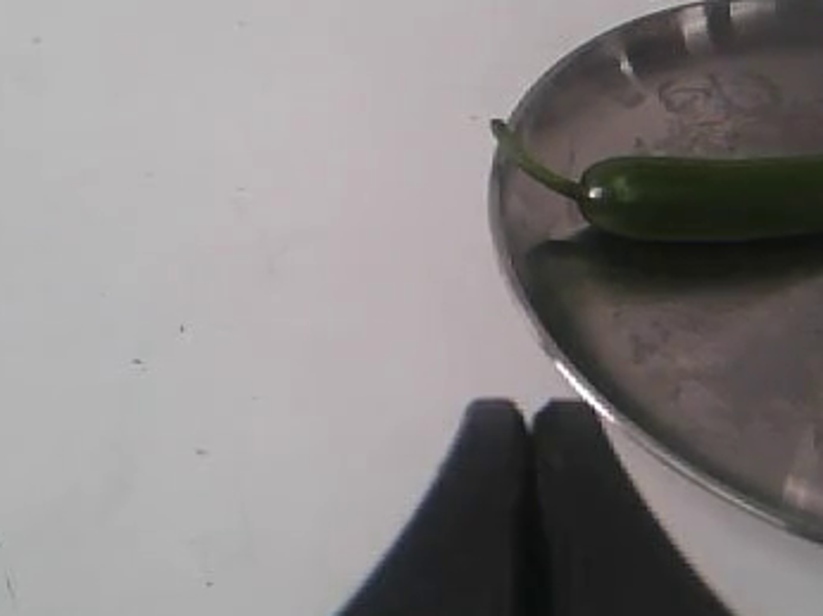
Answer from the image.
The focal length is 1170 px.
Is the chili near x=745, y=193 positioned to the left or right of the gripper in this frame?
The chili near x=745, y=193? right.
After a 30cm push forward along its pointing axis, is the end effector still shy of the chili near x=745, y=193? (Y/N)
N
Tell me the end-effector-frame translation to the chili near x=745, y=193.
It's 6.9cm to the right, 5.9cm down and 23.1cm forward.
